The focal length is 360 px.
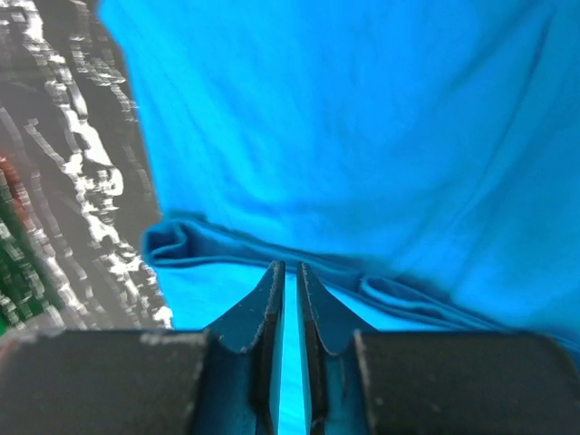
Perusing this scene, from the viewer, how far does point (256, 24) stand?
0.135 meters

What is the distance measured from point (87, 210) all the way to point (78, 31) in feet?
0.410

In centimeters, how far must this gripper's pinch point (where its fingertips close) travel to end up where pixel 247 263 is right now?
4.0

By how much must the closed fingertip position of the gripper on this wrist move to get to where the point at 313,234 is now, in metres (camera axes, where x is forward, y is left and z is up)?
(0.019, -0.011, 0.013)

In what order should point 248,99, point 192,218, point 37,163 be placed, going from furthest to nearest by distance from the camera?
point 37,163, point 192,218, point 248,99

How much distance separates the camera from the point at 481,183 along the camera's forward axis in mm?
132

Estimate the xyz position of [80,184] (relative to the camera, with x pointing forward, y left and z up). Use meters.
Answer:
(0.255, 0.155, 0.027)

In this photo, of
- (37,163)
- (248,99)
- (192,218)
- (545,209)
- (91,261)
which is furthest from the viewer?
(91,261)

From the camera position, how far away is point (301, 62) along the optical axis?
0.135m

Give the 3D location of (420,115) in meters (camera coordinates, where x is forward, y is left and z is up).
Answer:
(0.129, -0.046, 0.039)

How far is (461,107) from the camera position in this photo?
0.124m

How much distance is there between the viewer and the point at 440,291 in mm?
157

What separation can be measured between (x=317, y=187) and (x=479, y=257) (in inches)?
2.91

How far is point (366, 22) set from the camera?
12.1 centimetres

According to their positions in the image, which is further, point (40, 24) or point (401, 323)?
point (40, 24)

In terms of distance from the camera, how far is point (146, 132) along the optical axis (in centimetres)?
19.2

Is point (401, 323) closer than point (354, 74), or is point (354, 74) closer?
point (354, 74)

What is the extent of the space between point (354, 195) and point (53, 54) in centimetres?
20.3

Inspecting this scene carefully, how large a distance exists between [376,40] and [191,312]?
0.183 meters

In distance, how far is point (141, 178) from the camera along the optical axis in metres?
0.223

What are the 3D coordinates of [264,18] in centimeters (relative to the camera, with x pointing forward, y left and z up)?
(13.3, 1.1, 7.7)

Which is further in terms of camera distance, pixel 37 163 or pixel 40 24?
pixel 37 163

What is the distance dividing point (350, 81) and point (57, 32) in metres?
0.183

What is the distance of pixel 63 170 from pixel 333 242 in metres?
0.213

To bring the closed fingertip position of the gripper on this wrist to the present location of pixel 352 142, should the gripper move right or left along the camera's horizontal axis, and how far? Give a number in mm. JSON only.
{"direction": "right", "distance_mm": 26}

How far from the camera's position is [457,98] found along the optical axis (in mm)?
123

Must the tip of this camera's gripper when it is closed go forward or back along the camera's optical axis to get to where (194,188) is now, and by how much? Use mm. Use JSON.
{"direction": "forward", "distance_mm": 38}
